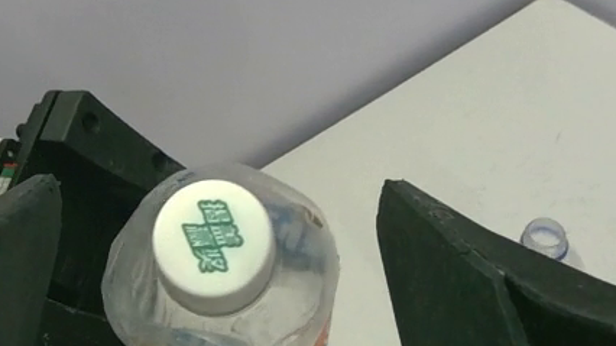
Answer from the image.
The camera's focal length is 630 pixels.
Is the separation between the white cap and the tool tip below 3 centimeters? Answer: Yes.
